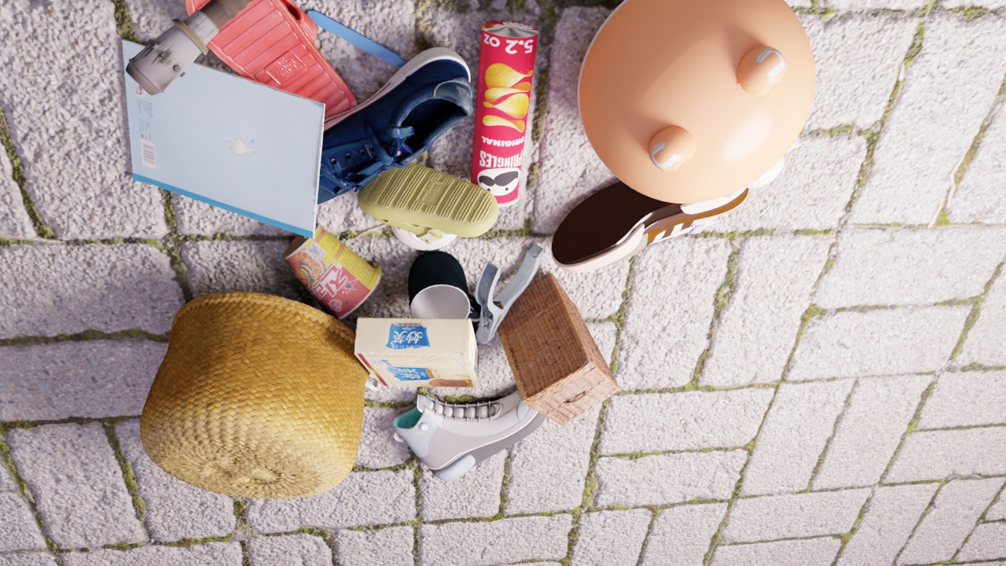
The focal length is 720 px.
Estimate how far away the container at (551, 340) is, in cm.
107.3
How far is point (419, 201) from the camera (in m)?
0.907
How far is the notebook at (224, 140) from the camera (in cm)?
86.3
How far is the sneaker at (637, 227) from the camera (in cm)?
102.7
